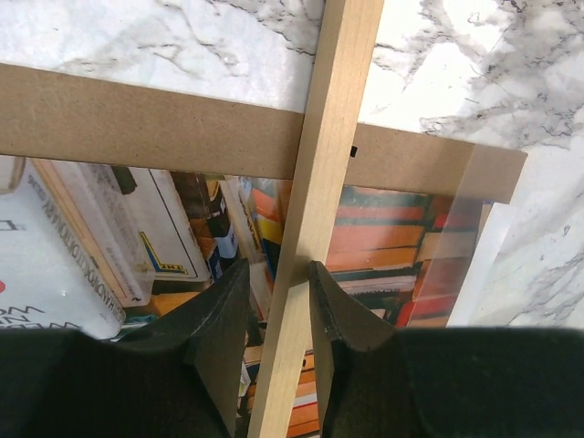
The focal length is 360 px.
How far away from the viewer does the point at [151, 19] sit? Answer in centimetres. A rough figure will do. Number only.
11
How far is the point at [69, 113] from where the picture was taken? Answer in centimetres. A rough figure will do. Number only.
11
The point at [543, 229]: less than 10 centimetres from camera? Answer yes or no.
no
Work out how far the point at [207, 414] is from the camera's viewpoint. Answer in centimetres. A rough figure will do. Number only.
8
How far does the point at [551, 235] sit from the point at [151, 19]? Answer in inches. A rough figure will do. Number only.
10
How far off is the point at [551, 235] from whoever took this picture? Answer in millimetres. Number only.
239
